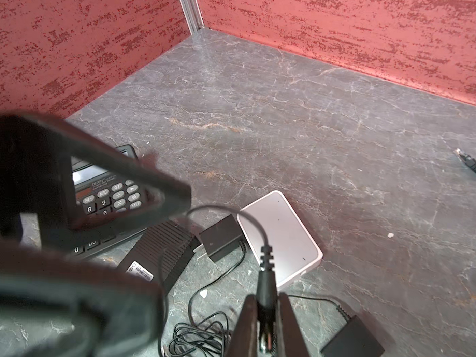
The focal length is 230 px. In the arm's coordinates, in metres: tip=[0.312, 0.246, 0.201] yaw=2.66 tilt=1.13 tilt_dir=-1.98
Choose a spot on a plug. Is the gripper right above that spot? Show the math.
Plug: pixel (266, 261)
Going straight down, the gripper lands at: (260, 307)
Gap right in the picture ≈ 0.002 m
Gap up in the picture ≈ 0.017 m
Picture right, in the arm's axes = (cos(yaw), sin(yaw)) = (cos(2.66), sin(2.66)) = (-0.886, 0.463)
Picture up, in the arm's axes = (-sin(yaw), cos(yaw)) = (-0.463, -0.886)
Move = gap right * picture right + gap up * picture up = 0.002 * (-0.886, 0.463) + 0.017 * (-0.463, -0.886) = (-0.010, -0.014) m
Goal = tip + move = (0.312, 0.246) + (-0.010, -0.014) = (0.302, 0.232) m
Distance to move = sqrt((-0.010)^2 + (-0.014)^2) = 0.017 m
Lined up (within 0.02 m)? 0.017 < 0.02, so yes
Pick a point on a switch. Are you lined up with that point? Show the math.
Switch: pixel (280, 238)
Going straight down, the gripper lands at: (260, 307)
Gap right in the picture ≈ 0.000 m
Gap up in the picture ≈ 0.098 m
Picture right, in the arm's axes = (cos(yaw), sin(yaw)) = (cos(2.66), sin(2.66)) = (-0.886, 0.463)
Picture up, in the arm's axes = (-sin(yaw), cos(yaw)) = (-0.463, -0.886)
Move = gap right * picture right + gap up * picture up = 0.000 * (-0.886, 0.463) + 0.098 * (-0.463, -0.886) = (-0.045, -0.087) m
Goal = tip + move = (0.312, 0.246) + (-0.045, -0.087) = (0.267, 0.159) m
Distance to move = sqrt((-0.045)^2 + (-0.087)^2) = 0.098 m
Lined up (within 0.02 m)? 0.098 >= 0.02, so no
